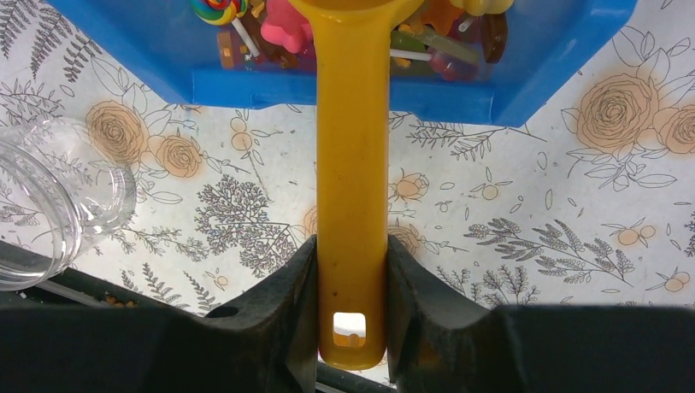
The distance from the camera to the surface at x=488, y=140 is 8.2 in.
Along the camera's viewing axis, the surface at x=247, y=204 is 9.4 in out.
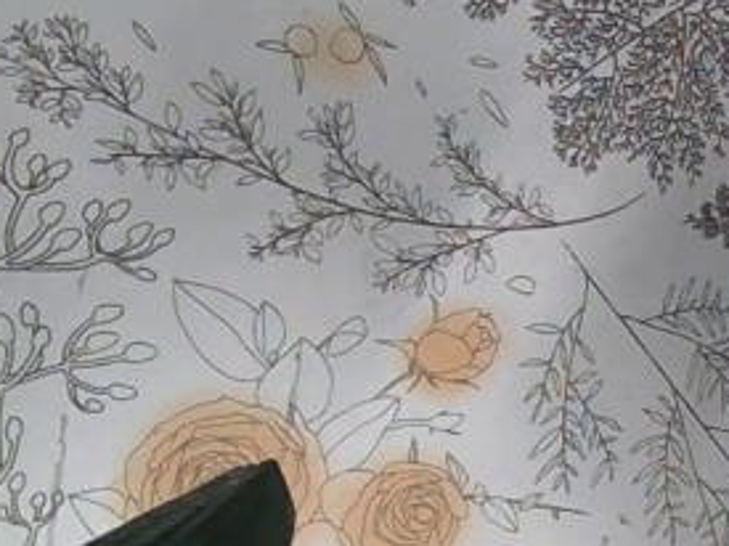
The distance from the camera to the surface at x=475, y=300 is 9.8 in.
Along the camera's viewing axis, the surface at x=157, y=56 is 8.8 in out.
